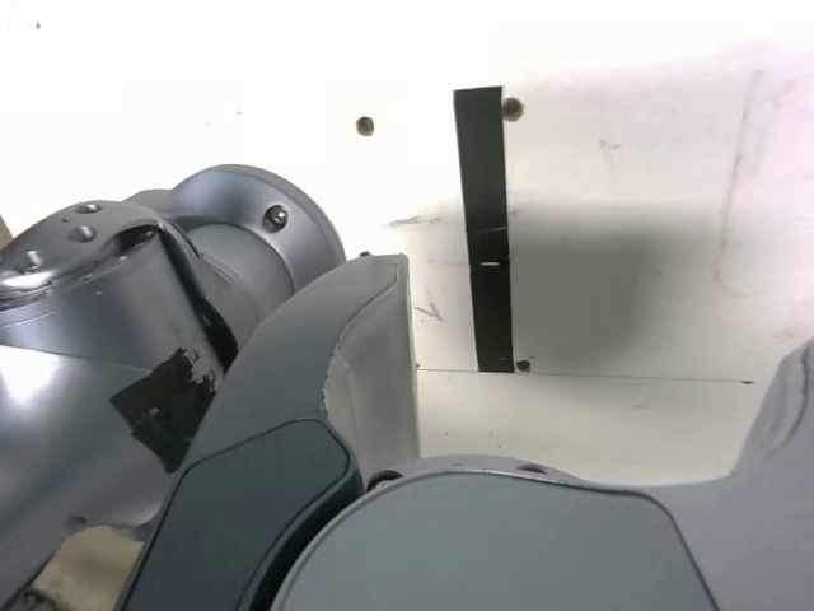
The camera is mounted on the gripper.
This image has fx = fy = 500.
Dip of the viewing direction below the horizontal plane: 55°
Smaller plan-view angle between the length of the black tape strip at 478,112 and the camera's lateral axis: 82°
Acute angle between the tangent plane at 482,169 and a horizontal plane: 1°
